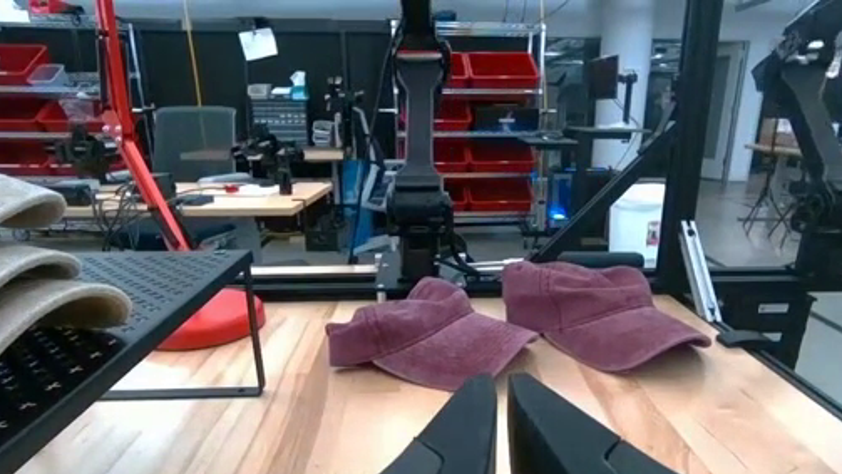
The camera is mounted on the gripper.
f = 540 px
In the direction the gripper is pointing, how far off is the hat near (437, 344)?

Still 39.1cm.

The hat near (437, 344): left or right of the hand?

Left, I think.

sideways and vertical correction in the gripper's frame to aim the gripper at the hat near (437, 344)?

Shift 2.8cm to the left and 16.0cm down.

